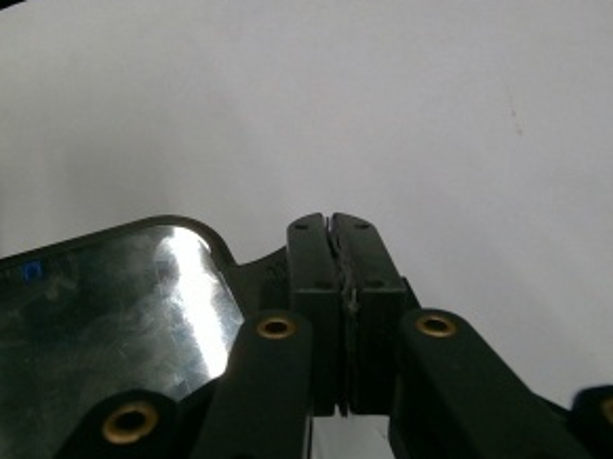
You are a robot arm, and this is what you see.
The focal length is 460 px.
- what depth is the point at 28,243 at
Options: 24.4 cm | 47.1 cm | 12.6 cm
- 24.4 cm
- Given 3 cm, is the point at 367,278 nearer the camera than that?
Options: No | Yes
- No
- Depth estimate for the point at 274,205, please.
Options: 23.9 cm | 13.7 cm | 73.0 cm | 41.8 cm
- 23.9 cm
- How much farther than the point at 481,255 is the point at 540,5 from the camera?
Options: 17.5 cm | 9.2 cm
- 9.2 cm
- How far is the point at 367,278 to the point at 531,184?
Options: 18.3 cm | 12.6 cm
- 18.3 cm
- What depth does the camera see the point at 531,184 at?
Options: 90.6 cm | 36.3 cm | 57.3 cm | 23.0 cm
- 23.0 cm
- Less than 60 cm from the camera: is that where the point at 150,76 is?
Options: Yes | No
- Yes
